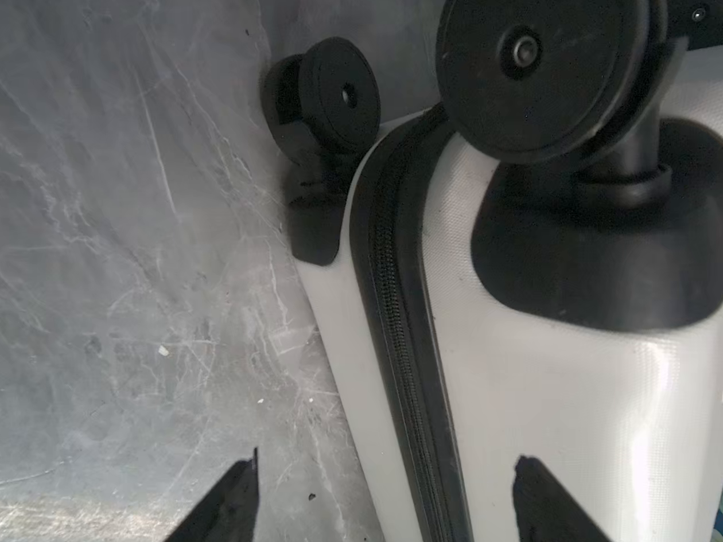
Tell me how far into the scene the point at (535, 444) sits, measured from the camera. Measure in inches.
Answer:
Its depth is about 5.8 inches.
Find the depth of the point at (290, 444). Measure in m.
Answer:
It's about 0.277 metres away.
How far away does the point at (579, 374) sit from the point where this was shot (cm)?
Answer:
Its depth is about 12.2 centimetres.
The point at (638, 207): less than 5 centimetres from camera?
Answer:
No.
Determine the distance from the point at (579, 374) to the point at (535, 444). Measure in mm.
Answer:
Just about 42 millimetres.
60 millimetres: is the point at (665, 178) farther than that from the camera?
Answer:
Yes.
